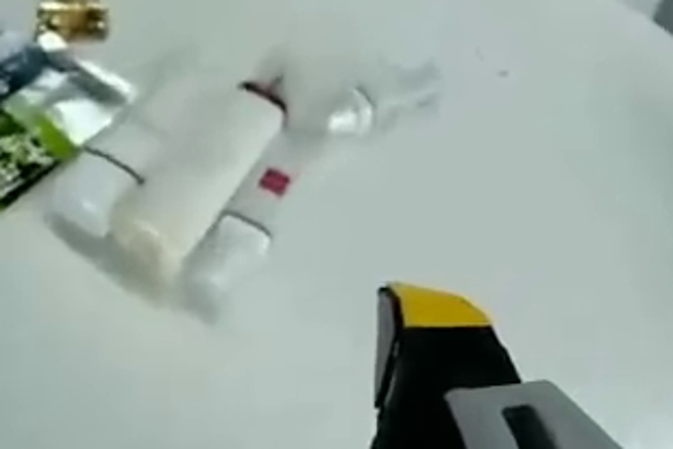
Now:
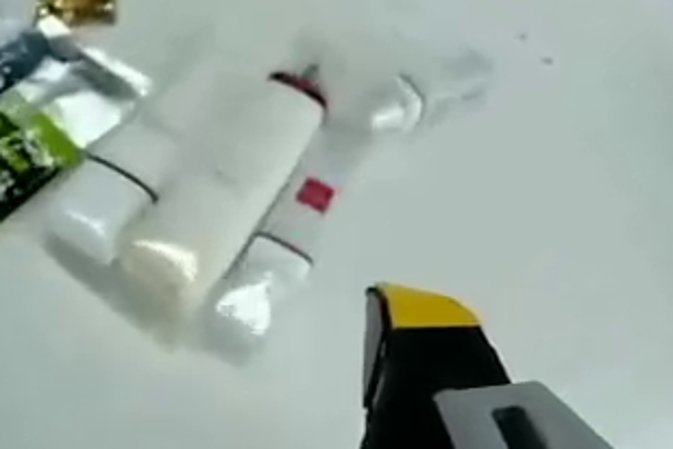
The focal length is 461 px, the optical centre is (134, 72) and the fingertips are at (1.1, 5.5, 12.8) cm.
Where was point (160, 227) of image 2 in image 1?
[145, 208]
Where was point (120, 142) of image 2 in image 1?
[113, 139]
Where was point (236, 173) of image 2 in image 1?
[209, 163]
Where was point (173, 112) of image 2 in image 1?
[158, 114]
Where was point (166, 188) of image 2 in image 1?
[151, 175]
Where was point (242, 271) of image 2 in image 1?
[214, 244]
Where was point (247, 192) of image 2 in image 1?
[218, 179]
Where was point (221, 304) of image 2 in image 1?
[196, 270]
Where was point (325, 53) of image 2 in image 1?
[289, 66]
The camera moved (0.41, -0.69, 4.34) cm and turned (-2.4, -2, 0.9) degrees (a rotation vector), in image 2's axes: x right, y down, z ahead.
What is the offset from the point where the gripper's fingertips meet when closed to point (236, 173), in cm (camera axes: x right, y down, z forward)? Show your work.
In image 1: (209, 163)
Lens distortion: small
Without the rotation = (209, 163) rotated by (2.4, 2, -0.9) degrees = (226, 142)
Shift in y = 142 - 173 = -31 px
Pixels from centre = 142 - 72 = 70 px
Depth = (focal length * move down - pixels from centre * move ahead) / shift = (461 * (-0.69) - 70 * 4.34) / (-31) = (-318.09 - 303.8) / (-31) = -621.89 / (-31) = 20.1 cm
Right of the camera: about 4.6 cm
Down from the camera: about 4.6 cm
Offset = (right, down, depth) - fingertips = (4.6, 4.6, 20.1) - (1.1, 5.5, 12.8) = (3.5, -0.9, 7.3) cm
Would the fingertips close on that exact spot? no
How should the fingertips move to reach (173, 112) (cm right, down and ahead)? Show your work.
In image 1: (158, 114)
Lens distortion: small
Without the rotation = (158, 114) rotated by (2.4, 2, -0.9) degrees = (175, 94)
Shift in y = 94 - 112 = -18 px
Pixels from centre = 94 - 72 = 22 px
Depth = (focal length * move down - pixels from centre * move ahead) / shift = (461 * (-0.69) - 22 * 4.34) / (-18) = (-318.09 - 95.48) / (-18) = -413.57 / (-18) = 23.0 cm
Right of the camera = (x - centre x) * depth / focal length = (173 - 134) * 23.0 / 461 = 1.9 cm
Down from the camera = (y - centre y) * depth / focal length = (112 - 72) * 23.0 / 461 = 2.0 cm
Offset = (right, down, depth) - fingertips = (1.9, 2.0, 23.0) - (1.1, 5.5, 12.8) = (0.8, -3.5, 10.2) cm
Would the fingertips close on that exact spot? no
